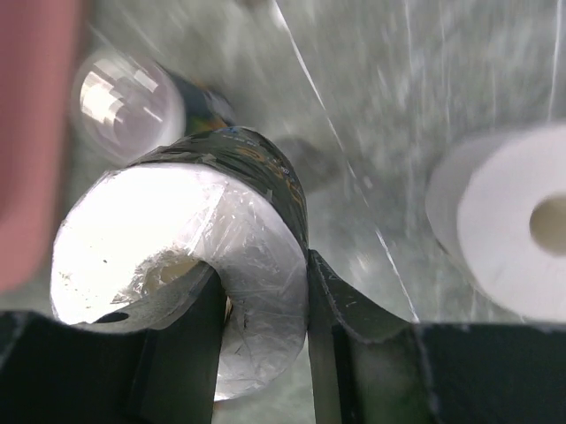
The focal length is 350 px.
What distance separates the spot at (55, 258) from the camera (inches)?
About 4.8 inches

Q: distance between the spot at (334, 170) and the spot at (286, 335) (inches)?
About 8.1 inches

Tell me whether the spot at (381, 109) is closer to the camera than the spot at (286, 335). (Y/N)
N

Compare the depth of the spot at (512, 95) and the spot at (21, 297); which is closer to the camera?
The spot at (512, 95)

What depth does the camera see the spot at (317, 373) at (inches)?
About 3.8 inches

